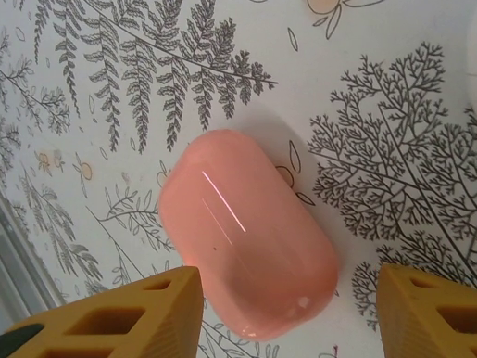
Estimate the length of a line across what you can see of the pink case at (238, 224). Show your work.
True size: about 5.9 cm
Edges: (188, 146), (302, 322)
Apparent size = sqrt((302 - 188)^2 + (322 - 146)^2) = 210 px
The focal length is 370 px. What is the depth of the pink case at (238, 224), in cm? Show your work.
Distance from the camera = focal length * true size / apparent size = 370 * 5.9 / 210 = 10.4 cm
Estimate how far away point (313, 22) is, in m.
0.10
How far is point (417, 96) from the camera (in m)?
0.09
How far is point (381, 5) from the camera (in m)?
0.09
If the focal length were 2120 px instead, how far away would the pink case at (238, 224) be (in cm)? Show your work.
Distance from the camera = focal length * true size / apparent size = 2120 * 5.9 / 210 = 59.6 cm
